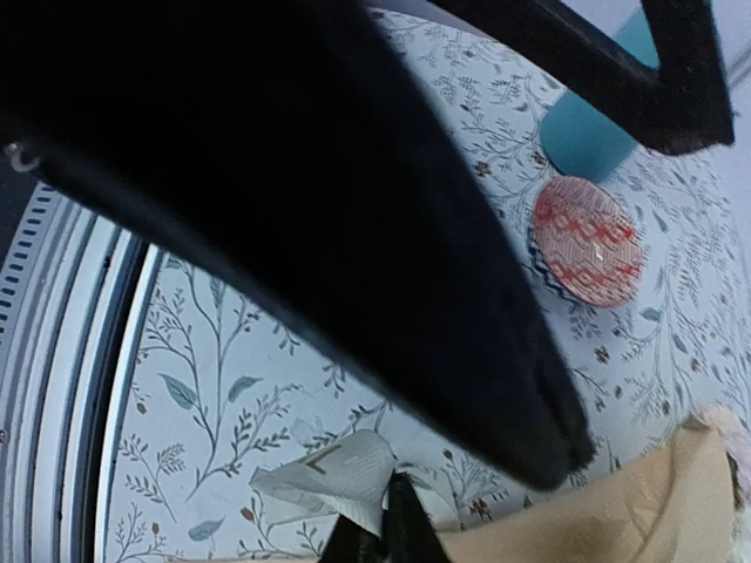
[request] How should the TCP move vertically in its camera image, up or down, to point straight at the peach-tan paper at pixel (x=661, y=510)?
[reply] The gripper should go down.
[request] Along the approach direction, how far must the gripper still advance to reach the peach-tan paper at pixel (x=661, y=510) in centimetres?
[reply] Roughly 5.7 cm ahead of the tips.
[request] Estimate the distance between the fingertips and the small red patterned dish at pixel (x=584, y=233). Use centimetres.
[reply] Distance is 32.5 cm.
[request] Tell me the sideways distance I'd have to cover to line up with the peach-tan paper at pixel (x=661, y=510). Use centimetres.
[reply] 21.5 cm right, roughly.
